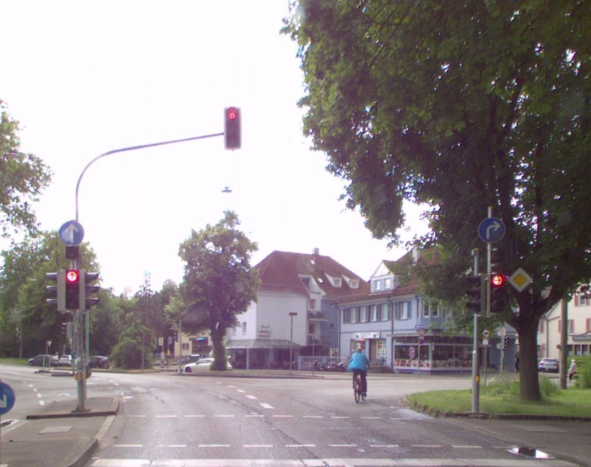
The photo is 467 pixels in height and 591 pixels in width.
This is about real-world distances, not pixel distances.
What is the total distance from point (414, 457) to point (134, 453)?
4138 mm

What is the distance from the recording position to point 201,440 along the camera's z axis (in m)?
8.42

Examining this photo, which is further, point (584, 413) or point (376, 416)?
point (584, 413)

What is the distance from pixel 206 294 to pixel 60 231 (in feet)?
96.4

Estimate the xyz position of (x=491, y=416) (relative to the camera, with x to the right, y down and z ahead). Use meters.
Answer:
(4.71, 4.36, 12.73)

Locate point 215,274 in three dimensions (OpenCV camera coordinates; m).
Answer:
(-5.50, 2.66, 35.55)

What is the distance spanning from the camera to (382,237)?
19844 millimetres

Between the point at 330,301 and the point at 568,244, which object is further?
the point at 330,301

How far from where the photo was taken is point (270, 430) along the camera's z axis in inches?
385

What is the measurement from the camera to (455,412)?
1268cm

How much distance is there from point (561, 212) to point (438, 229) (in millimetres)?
6164

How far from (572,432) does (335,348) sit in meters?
45.5

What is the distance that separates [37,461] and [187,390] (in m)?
14.4

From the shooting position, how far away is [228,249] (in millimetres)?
38373

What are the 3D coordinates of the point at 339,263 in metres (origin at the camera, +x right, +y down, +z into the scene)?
(5.45, 3.97, 70.99)

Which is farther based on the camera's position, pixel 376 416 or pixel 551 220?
pixel 551 220

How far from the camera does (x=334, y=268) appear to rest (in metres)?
69.7

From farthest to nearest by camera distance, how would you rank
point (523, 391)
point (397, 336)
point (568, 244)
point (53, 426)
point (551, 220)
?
point (397, 336)
point (523, 391)
point (568, 244)
point (551, 220)
point (53, 426)

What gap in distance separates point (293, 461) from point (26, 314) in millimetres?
73409

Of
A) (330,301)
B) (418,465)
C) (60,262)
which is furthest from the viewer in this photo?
(60,262)

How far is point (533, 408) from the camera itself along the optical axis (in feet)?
46.9

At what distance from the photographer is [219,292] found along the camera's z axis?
3843 cm

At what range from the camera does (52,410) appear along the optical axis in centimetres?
1213
